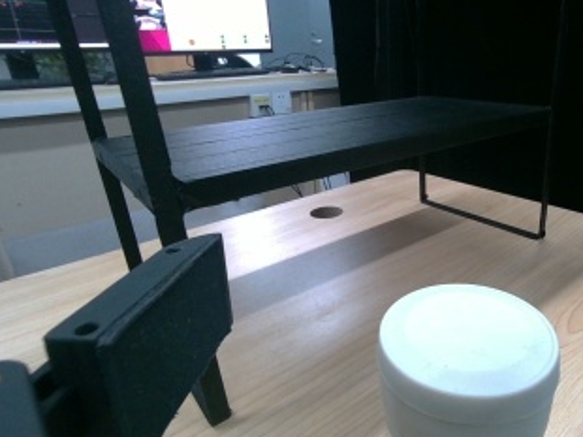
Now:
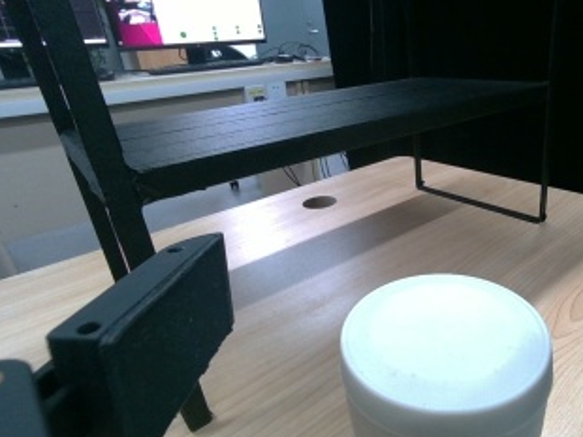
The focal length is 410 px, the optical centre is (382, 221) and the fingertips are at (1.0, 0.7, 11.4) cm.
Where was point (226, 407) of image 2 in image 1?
[244, 405]
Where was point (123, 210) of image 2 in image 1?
[167, 217]
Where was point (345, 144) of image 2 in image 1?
[364, 161]
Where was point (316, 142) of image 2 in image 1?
[340, 158]
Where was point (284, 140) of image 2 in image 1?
[311, 156]
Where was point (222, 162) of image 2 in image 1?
[255, 176]
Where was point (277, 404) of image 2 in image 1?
[292, 402]
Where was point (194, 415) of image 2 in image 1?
[214, 411]
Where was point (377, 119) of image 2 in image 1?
[395, 138]
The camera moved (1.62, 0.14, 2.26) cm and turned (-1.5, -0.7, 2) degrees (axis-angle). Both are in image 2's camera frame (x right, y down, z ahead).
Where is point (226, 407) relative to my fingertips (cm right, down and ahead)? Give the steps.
Match in image 1: (244, 405)
Lens distortion: small
Corrected for the turn = (244, 405) rotated by (1.5, 0.7, -2) degrees = (257, 396)
Disparity in x = 257 − 226 = 31 px
Pixels from centre = 257 − 382 = -125 px
Depth = (focal length × move right − pixels from centre × move ahead) / disparity = (410 × 1.62 − (-125) × 2.26) / 31 = (664.2 − (-282.5)) / 31 = 946.7 / 31 = 30.5 cm
Right of the camera ≈ -11.7 cm
Down from the camera ≈ 14.0 cm
Offset = (right, down, depth) − fingertips = (-11.7, 14.0, 30.5) − (1.0, 0.7, 11.4) = (-12.7, 13.3, 19.1) cm
Is that point where the fingertips would close? no
